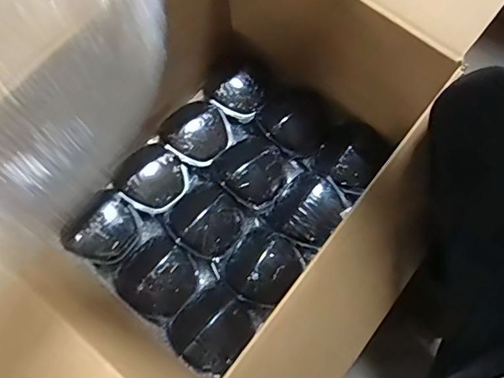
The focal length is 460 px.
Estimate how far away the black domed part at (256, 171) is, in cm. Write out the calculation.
Endpoints: (230, 148), (279, 192)
Real size ≈ 12.2 cm
Apparent size = sqrt((279 - 230)^2 + (192 - 148)^2) = 66 px
Depth = focal length * real size / apparent size = 460 * 12.2 / 66 = 85.0 cm
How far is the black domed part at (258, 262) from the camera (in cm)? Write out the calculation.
Endpoints: (285, 238), (242, 296)
Real size ≈ 12.2 cm
Apparent size = sqrt((285 - 242)^2 + (296 - 238)^2) = 72 px
Depth = focal length * real size / apparent size = 460 * 12.2 / 72 = 77.9 cm
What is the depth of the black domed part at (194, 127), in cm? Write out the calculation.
Endpoints: (176, 151), (221, 111)
Real size ≈ 11.4 cm
Apparent size = sqrt((221 - 176)^2 + (151 - 111)^2) = 60 px
Depth = focal length * real size / apparent size = 460 * 11.4 / 60 = 87.4 cm
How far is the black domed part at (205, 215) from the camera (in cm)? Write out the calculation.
Endpoints: (183, 197), (232, 245)
Real size ≈ 12.2 cm
Apparent size = sqrt((232 - 183)^2 + (245 - 197)^2) = 69 px
Depth = focal length * real size / apparent size = 460 * 12.2 / 69 = 81.3 cm
